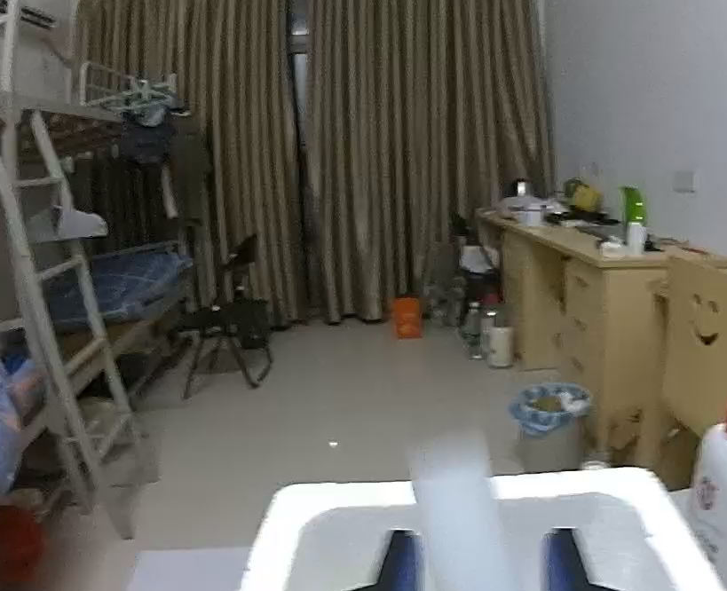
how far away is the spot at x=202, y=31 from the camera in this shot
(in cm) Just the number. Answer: 341
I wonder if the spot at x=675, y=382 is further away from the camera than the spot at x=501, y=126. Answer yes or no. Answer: no
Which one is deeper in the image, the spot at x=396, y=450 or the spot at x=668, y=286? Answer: spot at x=396, y=450
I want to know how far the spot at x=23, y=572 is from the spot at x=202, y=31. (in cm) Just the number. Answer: 336
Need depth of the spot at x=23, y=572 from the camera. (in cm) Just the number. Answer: 130
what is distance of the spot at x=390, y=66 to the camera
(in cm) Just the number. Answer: 352
